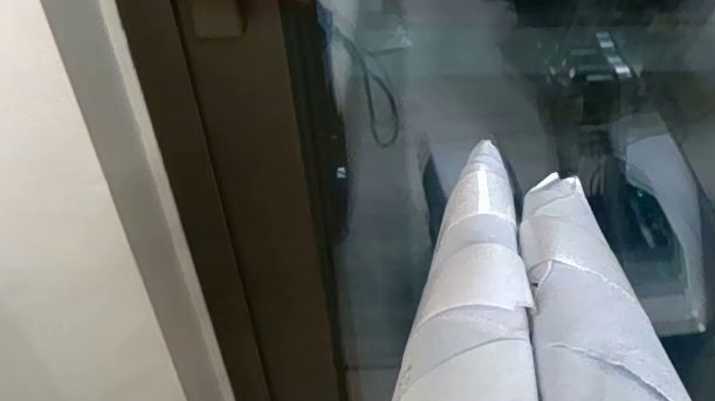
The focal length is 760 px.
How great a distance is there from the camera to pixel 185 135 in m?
0.527

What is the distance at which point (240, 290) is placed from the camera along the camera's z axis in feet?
2.037

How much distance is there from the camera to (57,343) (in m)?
0.507

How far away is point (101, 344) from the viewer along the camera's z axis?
0.513 meters

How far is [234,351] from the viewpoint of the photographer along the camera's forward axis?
660 mm

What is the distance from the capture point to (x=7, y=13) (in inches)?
14.83

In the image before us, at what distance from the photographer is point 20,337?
0.500 meters

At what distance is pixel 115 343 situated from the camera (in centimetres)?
51.3
